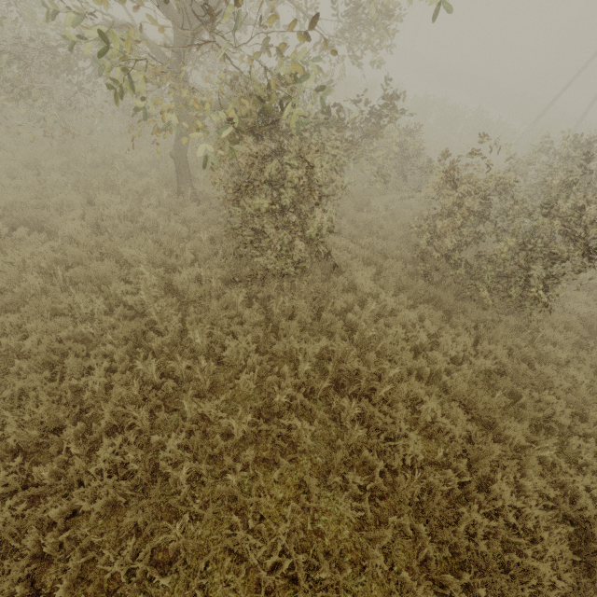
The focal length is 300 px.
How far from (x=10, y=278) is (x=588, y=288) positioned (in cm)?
1572

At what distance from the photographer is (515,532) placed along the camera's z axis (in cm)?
443

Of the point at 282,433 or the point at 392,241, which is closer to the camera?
the point at 282,433

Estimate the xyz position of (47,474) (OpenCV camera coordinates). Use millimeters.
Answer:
(-3346, 2340, 3973)

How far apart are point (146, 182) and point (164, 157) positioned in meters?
1.98

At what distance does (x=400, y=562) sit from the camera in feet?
13.4

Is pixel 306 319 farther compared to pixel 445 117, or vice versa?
pixel 445 117

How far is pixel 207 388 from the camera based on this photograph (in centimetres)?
546

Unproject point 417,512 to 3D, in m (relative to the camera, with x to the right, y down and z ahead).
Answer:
(1.82, 3.27, 4.56)

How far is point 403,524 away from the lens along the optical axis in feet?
14.3

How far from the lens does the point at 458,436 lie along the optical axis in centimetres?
515

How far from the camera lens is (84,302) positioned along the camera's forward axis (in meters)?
6.02

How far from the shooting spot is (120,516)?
13.3ft

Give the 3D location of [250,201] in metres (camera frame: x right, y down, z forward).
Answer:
(-0.79, -1.61, 4.93)

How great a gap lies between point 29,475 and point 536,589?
23.2ft

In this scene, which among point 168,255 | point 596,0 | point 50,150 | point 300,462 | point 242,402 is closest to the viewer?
point 300,462

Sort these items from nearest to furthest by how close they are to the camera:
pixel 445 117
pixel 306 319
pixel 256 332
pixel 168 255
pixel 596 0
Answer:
pixel 256 332, pixel 306 319, pixel 168 255, pixel 445 117, pixel 596 0

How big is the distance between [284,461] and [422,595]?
2.30 m

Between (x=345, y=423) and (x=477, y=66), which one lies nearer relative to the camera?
(x=345, y=423)
